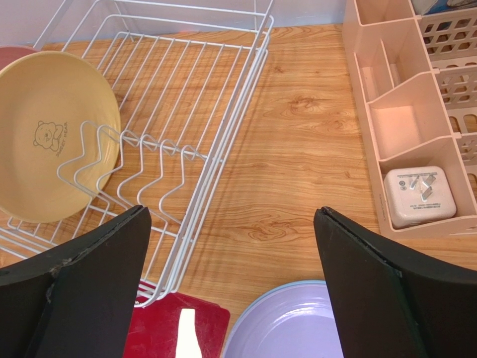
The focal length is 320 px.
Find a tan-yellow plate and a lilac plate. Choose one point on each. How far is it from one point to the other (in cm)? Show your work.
Tan-yellow plate: pixel (44, 134), depth ≈ 37.5 cm
Lilac plate: pixel (282, 328), depth ≈ 34.1 cm
Offset in the image plane ≈ 34.8 cm
Depth offset = 37.5 - 34.1 = 3.4 cm
Distance = √(offset in the image plane² + depth offset²) = √(34.8² + 3.4²) = 35.0 cm
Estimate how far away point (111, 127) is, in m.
0.446
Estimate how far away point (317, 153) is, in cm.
42.9
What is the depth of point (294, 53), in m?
0.498
